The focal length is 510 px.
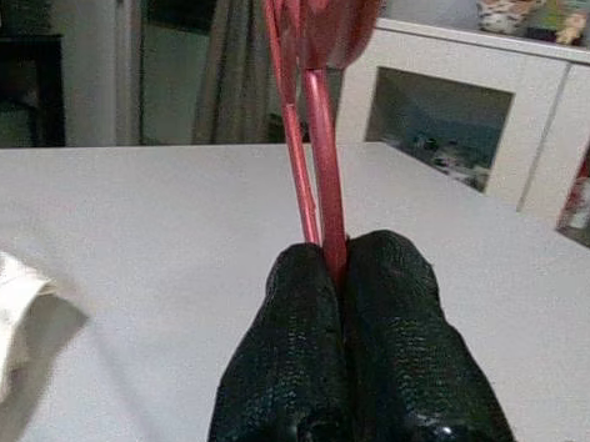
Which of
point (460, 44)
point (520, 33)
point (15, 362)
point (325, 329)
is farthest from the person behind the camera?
point (520, 33)

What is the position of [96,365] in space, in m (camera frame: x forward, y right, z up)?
(0.295, -0.116, -0.085)

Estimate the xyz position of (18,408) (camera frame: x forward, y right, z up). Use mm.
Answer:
(263, -144, -98)

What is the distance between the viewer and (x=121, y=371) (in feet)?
0.96

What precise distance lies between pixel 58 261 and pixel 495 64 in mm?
791

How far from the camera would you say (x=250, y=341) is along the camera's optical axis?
72 millimetres

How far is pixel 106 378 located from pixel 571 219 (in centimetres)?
91.7

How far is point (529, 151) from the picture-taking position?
89.9 cm

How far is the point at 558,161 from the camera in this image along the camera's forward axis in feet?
2.89

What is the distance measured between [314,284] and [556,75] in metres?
0.92

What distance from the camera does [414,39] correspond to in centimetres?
93.5

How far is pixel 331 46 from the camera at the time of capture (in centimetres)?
7.1

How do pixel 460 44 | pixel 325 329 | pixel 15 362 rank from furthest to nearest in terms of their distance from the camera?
1. pixel 460 44
2. pixel 15 362
3. pixel 325 329

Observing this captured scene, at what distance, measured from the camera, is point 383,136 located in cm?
105.2

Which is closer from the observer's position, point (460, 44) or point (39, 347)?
point (39, 347)

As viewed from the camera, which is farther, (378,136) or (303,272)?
(378,136)

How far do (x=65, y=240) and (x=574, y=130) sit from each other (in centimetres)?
81.6

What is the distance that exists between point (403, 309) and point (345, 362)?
1.1cm

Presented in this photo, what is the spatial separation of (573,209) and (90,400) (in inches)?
36.23

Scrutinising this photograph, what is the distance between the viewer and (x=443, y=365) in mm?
62

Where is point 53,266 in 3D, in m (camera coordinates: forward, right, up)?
(0.377, -0.182, -0.034)

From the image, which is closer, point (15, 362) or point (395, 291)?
point (395, 291)

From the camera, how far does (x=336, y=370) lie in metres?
0.07
